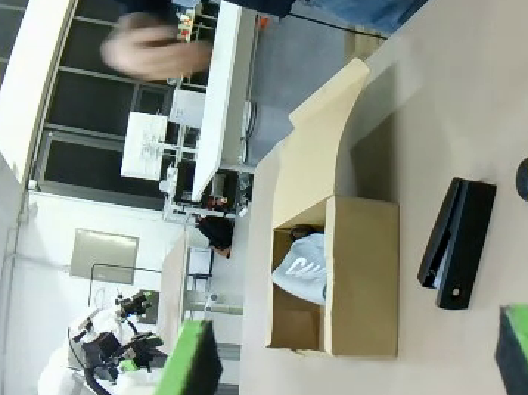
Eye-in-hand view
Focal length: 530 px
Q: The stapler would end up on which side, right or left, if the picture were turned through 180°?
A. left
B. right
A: A. left
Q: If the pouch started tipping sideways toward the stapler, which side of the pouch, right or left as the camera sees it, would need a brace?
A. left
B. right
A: B. right
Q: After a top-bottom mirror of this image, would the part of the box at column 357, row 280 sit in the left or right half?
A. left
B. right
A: B. right
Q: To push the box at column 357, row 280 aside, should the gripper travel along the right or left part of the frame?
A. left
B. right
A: B. right
